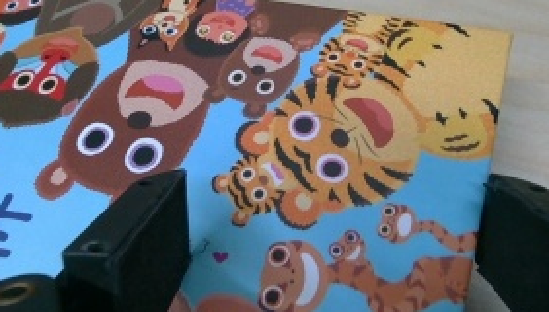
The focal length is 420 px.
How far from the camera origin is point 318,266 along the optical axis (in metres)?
0.088

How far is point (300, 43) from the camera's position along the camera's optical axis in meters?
0.124

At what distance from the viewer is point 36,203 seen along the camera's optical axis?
0.360 feet

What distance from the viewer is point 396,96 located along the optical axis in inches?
4.12

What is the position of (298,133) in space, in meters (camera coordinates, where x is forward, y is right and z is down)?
(0.104, 0.006, -0.005)

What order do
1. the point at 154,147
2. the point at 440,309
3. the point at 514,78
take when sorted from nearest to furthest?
1. the point at 440,309
2. the point at 154,147
3. the point at 514,78

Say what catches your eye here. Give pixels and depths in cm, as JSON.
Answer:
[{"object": "cover", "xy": [347, 147], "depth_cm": 10.0}]

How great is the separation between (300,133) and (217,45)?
4.6 centimetres

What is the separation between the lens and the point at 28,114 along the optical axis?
5.16 inches

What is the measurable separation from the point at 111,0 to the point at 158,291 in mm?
119

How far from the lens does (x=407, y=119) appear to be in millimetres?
100

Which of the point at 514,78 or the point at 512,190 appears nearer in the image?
the point at 512,190

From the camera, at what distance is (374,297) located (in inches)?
3.28

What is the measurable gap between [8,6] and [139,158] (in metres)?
0.105

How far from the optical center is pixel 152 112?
120 mm

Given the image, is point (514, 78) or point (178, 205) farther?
point (514, 78)

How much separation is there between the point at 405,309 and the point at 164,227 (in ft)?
0.161

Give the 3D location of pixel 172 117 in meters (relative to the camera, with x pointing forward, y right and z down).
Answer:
(0.117, -0.028, -0.010)
